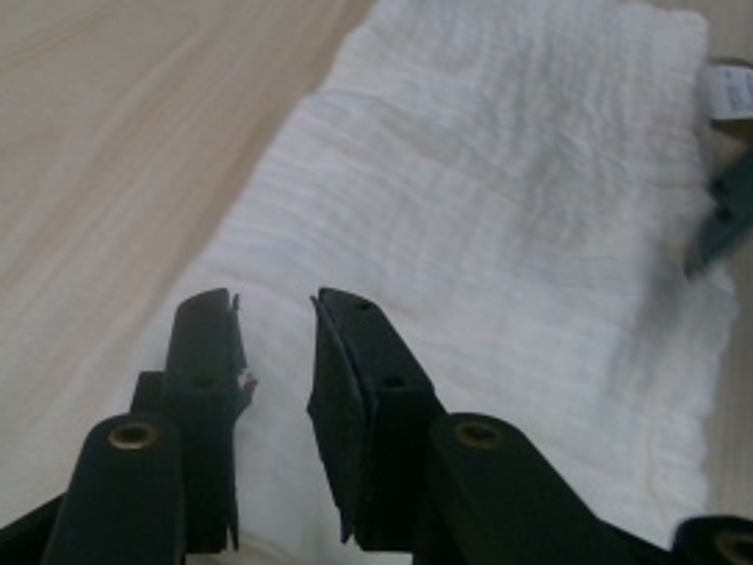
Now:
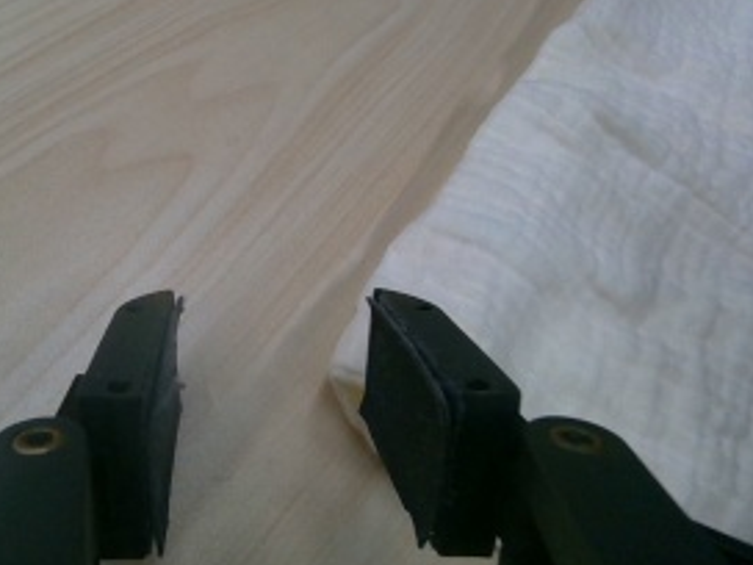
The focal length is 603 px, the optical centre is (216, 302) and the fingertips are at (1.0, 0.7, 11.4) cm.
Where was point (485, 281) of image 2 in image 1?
[258, 317]
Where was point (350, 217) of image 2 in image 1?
[137, 261]
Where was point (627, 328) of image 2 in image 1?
[420, 336]
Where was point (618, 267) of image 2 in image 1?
[410, 275]
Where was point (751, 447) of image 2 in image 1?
[542, 435]
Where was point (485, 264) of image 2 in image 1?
[258, 298]
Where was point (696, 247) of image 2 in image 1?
[495, 240]
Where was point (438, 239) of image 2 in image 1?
[214, 276]
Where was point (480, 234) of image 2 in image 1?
[253, 266]
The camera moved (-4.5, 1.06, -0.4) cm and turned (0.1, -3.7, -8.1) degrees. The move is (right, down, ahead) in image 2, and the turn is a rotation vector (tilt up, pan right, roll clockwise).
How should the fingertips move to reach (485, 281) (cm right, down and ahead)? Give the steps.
Match in image 1: (258, 317)
Lens distortion: small
Without the rotation = (258, 317) rotated by (-0.1, 3.7, 8.1) degrees = (295, 327)
Disparity in x = 295 - 485 = -190 px
Pixels from centre = 295 - 216 = 79 px
Depth = (focal length × move right - pixels from centre × move ahead) / disparity = (603 × (-4.5) - 79 × (-0.4)) / (-190) = (-2713.5 - (-31.6)) / (-190) = -2681.9 / (-190) = 14.1 cm
Right of the camera = (x - centre x) × depth / focal length = (485 - 216) × 14.1 / 603 = 6.3 cm
Down from the camera = (y - centre y) × depth / focal length = (281 - 302) × 14.1 / 603 = -0.5 cm
Offset = (right, down, depth) - fingertips = (6.3, -0.5, 14.1) - (1.0, 0.7, 11.4) = (5.3, -1.2, 2.7) cm
Between the fingers? no
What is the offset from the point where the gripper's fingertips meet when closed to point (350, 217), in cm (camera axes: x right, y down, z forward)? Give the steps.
Match in image 1: (137, 261)
Lens distortion: small
Without the rotation = (137, 261) rotated by (-0.1, 3.7, 8.1) degrees = (183, 254)
Disparity in x = 183 - 350 = -167 px
Pixels from centre = 183 - 216 = -33 px
Depth = (focal length × move right - pixels from centre × move ahead) / disparity = (603 × (-4.5) - (-33) × (-0.4)) / (-167) = (-2713.5 - 13.2) / (-167) = -2726.7 / (-167) = 16.3 cm
Right of the camera = (x - centre x) × depth / focal length = (350 - 216) × 16.3 / 603 = 3.6 cm
Down from the camera = (y - centre y) × depth / focal length = (217 - 302) × 16.3 / 603 = -2.3 cm
Offset = (right, down, depth) - fingertips = (3.6, -2.3, 16.3) - (1.0, 0.7, 11.4) = (2.6, -3.0, 4.9) cm
Between the fingers? no
